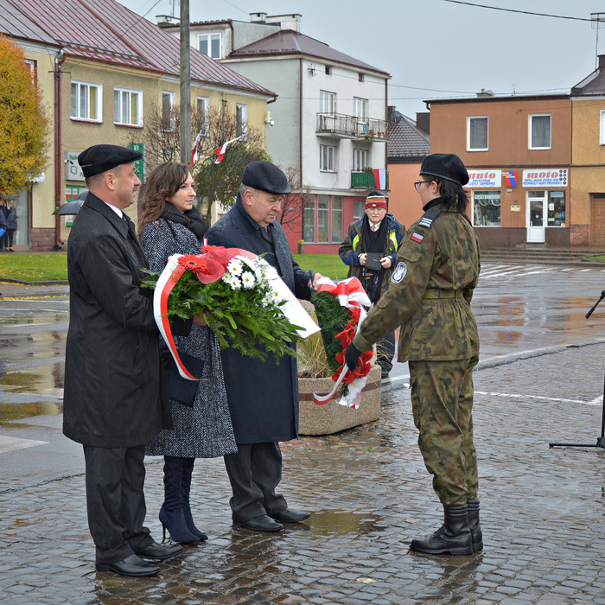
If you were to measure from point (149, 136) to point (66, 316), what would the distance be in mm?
21803

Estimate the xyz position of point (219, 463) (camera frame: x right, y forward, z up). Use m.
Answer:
(-0.60, 7.08, -1.17)

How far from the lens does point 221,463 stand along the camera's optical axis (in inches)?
279

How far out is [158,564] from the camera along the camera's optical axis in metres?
4.85

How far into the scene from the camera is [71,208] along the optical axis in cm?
3039

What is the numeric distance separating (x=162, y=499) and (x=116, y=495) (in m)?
1.45

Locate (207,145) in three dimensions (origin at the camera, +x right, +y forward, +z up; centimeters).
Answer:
(-373, 3844, 619)

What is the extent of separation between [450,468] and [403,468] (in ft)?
6.16

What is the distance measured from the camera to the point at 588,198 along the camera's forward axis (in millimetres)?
50656

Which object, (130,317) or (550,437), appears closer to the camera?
(130,317)

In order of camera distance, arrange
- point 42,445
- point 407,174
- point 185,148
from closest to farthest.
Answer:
point 42,445
point 185,148
point 407,174

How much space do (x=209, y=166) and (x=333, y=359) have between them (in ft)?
86.3

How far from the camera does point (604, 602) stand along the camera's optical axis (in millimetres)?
4316

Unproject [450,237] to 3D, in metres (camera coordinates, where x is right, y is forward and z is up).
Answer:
(0.77, 5.03, 0.34)

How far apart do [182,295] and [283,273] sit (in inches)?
43.5

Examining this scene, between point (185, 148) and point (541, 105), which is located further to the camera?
point (541, 105)

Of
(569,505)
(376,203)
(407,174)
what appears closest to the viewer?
(569,505)

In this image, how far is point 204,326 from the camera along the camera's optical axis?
5.10 meters

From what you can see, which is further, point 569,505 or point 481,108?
point 481,108

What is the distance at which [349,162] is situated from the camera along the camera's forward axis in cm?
5769

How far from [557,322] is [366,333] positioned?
13.1 meters

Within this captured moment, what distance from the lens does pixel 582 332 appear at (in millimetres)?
16016

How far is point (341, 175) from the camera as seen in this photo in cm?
5691
